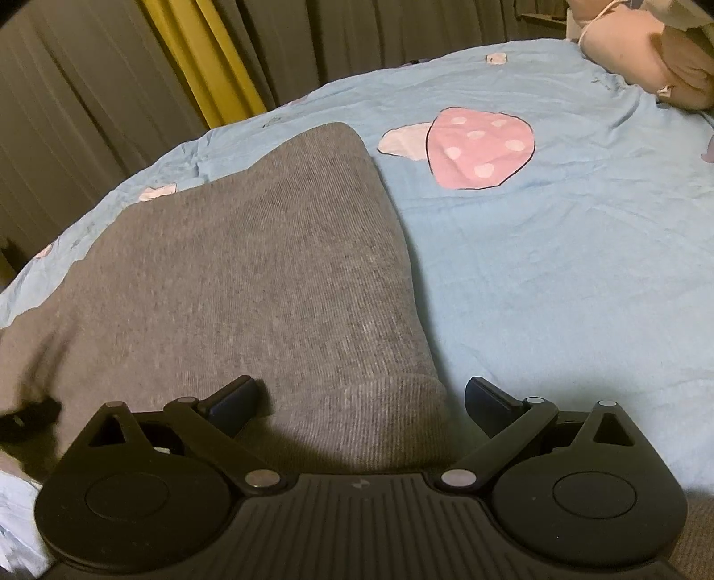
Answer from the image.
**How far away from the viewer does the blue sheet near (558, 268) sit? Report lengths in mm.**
166 mm.

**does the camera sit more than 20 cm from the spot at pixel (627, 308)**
Nope.

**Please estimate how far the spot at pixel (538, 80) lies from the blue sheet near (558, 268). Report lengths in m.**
0.304 m.

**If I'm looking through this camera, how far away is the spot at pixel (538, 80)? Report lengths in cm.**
29.3 cm.

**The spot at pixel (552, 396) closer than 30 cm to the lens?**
Yep.

